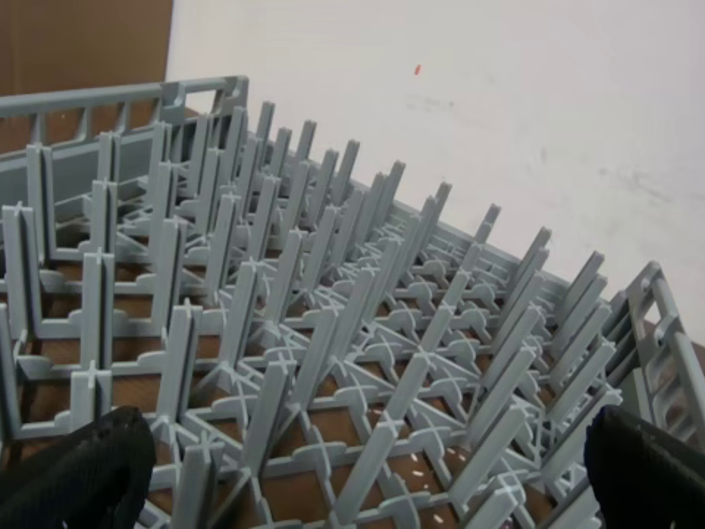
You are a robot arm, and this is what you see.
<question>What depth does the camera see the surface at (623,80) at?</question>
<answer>around 0.483 m</answer>
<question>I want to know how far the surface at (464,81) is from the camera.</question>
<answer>around 0.540 m</answer>
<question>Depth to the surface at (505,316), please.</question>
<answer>around 0.436 m</answer>
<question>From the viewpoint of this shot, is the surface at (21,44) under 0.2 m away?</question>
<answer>no</answer>
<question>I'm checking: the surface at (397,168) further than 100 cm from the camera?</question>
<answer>no</answer>
